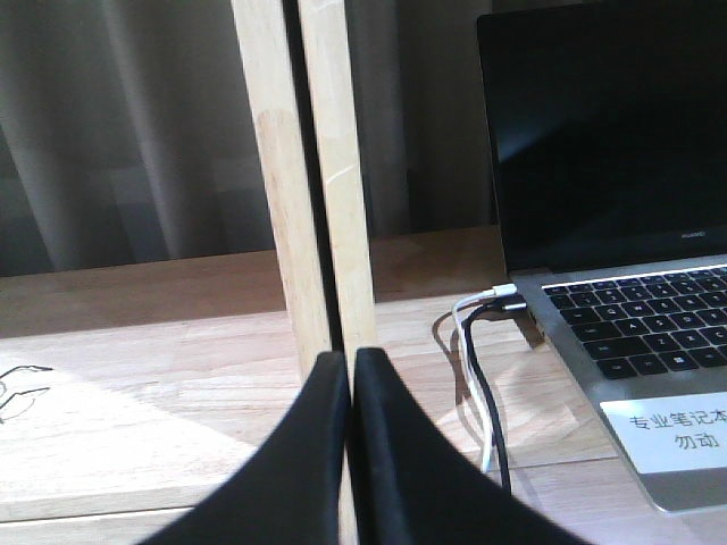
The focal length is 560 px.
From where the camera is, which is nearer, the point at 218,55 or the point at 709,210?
the point at 709,210

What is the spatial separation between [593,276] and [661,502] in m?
0.206

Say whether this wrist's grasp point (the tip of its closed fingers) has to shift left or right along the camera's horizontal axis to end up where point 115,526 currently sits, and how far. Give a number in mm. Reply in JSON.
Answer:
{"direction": "left", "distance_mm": 135}

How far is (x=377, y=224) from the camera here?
634 mm

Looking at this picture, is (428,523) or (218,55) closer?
(428,523)

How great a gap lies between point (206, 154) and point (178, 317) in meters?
0.212

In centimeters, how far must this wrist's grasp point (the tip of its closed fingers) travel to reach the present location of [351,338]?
16.1

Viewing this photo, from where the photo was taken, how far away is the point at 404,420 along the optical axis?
87 millimetres

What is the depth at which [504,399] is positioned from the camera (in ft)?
1.153

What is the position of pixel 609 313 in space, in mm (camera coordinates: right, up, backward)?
(181, -46, -397)

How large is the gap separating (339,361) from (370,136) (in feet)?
1.668

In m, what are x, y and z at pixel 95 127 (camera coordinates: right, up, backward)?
(-0.271, 0.128, -0.598)

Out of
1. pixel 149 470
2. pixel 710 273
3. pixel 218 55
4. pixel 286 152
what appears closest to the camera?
pixel 286 152

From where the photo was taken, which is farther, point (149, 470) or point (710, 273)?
point (710, 273)

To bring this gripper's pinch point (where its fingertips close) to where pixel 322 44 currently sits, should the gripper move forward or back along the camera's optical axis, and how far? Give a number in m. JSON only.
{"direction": "forward", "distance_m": 0.103}

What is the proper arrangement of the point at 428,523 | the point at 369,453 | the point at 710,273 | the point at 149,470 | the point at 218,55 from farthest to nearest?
the point at 218,55 → the point at 710,273 → the point at 149,470 → the point at 369,453 → the point at 428,523

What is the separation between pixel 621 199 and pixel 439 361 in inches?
8.28

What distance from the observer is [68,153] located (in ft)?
1.989

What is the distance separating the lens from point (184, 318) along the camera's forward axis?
47.6 centimetres

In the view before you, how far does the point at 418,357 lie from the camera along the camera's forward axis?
1.305 ft

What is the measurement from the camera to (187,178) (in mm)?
624

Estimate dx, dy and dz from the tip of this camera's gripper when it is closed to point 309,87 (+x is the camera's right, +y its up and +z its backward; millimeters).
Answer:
(-18, 96, -111)

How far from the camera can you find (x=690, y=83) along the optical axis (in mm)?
457

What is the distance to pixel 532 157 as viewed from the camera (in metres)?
0.460

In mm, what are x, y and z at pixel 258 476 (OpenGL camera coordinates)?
(-12, -29, -72)

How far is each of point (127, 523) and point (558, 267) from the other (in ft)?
1.161

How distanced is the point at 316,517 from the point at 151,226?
2.059 feet
